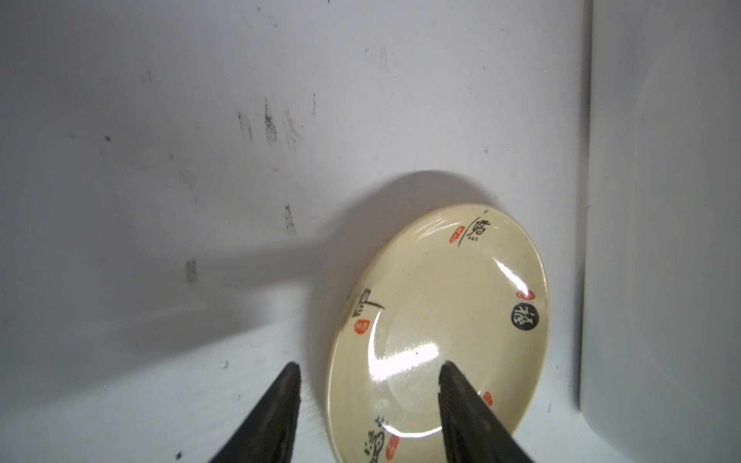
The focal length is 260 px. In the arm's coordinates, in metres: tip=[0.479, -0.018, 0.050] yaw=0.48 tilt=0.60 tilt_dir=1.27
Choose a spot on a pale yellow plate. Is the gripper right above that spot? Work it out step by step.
Pale yellow plate: pixel (449, 298)
Spot straight below the gripper: (343, 346)
Offset right in the picture ~ 0.069 m
Offset up in the picture ~ 0.009 m
Picture right, in the arm's axes = (cos(yaw), sin(yaw)) = (cos(0.48), sin(0.48)) = (0.887, 0.462)
Picture up, in the arm's axes = (-sin(yaw), cos(yaw)) = (-0.462, 0.887)
Move = offset right * picture right + offset up * picture up = 0.069 * (0.887, 0.462) + 0.009 * (-0.462, 0.887) = (0.057, 0.040) m
Goal = tip + move = (0.479, -0.018) + (0.057, 0.040) = (0.536, 0.022) m
Length of the move = sqrt(0.057**2 + 0.040**2) = 0.070 m
Lined up (within 0.02 m)? 0.070 >= 0.02, so no
